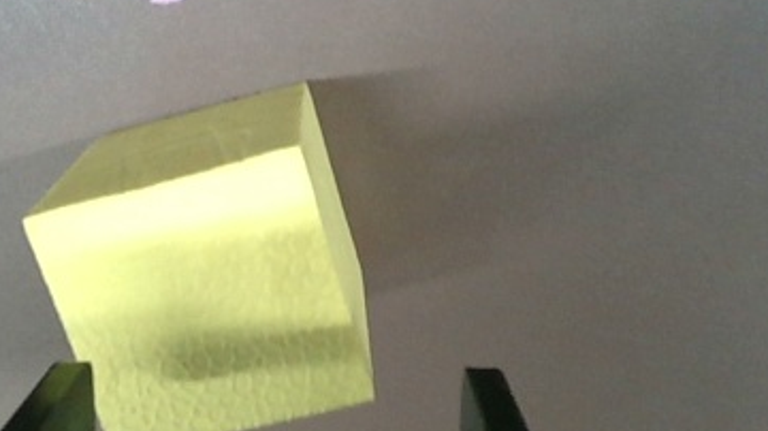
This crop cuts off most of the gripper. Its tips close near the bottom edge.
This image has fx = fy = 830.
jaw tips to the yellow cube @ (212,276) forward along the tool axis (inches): 0.4
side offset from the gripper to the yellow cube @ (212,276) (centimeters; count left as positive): 1.4
